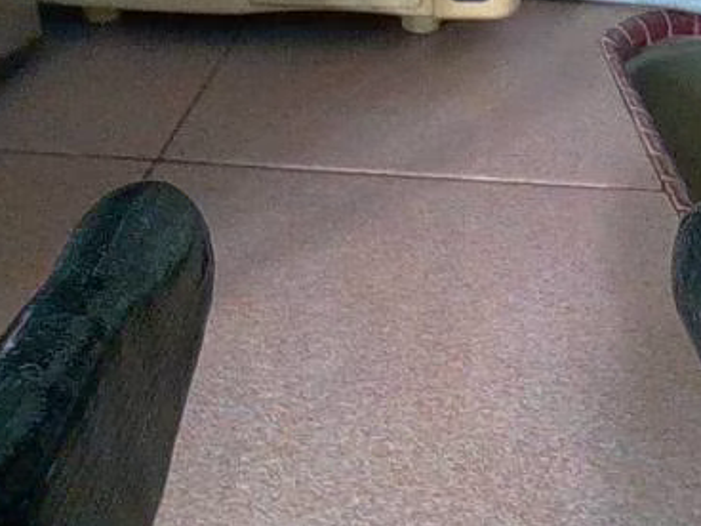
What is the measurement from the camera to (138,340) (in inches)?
2.99

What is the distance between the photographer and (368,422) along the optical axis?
0.180 m

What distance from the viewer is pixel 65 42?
0.345 meters

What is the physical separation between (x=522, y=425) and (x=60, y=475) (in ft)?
0.438

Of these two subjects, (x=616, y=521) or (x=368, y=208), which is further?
(x=368, y=208)

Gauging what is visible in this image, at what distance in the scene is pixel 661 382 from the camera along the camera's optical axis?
189 mm

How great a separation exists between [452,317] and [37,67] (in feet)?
0.725

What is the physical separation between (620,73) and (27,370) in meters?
0.320

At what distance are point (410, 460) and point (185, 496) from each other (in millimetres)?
48

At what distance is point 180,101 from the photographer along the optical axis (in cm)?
30.5

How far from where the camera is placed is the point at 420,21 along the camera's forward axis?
13.90 inches

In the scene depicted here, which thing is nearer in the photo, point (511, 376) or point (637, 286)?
point (511, 376)

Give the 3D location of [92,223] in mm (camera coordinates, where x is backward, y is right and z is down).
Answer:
(-88, -29, -5)

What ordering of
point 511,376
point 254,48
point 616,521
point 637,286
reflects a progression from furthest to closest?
point 254,48 > point 637,286 > point 511,376 > point 616,521

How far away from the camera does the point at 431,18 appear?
0.329 meters

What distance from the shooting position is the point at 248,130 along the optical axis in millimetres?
288

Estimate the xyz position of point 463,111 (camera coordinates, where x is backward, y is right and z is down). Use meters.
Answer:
(-0.304, 0.046, -0.061)

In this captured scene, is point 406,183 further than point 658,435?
Yes

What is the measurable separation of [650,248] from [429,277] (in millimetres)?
72

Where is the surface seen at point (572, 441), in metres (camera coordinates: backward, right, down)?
(-0.175, 0.051, 0.041)

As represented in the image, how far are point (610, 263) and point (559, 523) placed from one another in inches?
3.71

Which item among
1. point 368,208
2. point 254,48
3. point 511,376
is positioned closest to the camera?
point 511,376

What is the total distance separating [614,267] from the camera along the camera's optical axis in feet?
0.742
